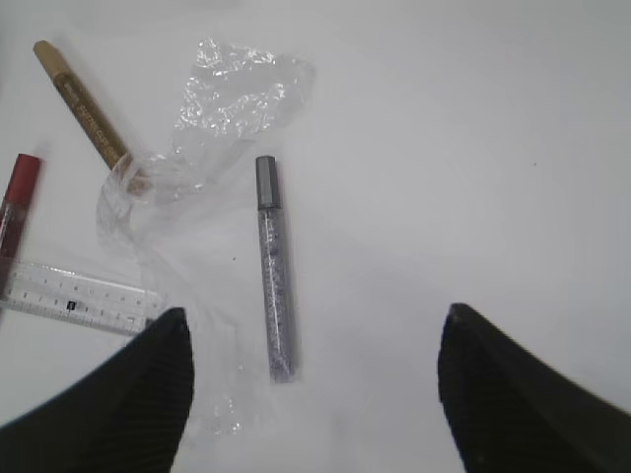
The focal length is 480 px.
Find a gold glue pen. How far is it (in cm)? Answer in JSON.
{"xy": [84, 103], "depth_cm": 31.3}
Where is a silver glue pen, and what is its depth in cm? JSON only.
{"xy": [273, 271], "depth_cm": 27.4}
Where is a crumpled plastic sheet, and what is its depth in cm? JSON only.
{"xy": [212, 118], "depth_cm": 31.0}
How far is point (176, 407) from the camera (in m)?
0.106
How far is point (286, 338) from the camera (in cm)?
26.8
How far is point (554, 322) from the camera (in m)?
0.258
